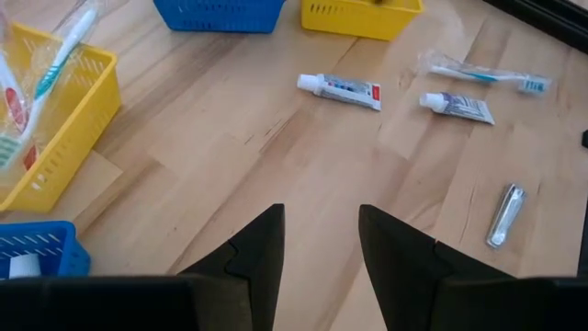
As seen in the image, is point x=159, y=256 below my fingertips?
yes
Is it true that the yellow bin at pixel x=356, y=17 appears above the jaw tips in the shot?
yes
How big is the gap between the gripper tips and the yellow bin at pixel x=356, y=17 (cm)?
about 33.8 cm
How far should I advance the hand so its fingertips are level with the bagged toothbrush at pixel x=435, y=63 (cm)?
about 32.8 cm
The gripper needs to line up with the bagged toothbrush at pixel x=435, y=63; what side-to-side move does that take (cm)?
right by 17.7 cm
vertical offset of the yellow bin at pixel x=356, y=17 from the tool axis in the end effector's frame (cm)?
up by 10.6 cm
